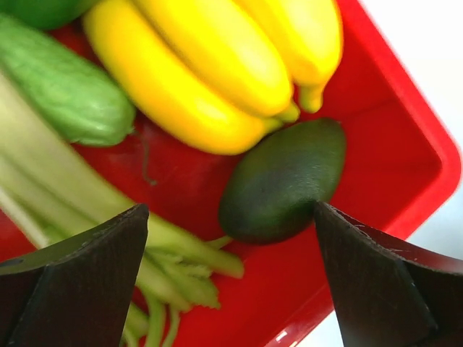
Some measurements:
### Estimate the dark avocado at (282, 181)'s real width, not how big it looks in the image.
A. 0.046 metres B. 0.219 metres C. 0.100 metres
A

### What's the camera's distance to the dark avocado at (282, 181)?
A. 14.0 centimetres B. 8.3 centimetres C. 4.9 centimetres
A

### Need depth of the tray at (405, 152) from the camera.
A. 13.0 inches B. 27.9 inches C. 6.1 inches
C

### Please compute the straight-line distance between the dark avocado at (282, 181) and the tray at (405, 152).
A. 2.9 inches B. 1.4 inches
A

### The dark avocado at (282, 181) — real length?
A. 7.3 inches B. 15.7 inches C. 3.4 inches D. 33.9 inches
C

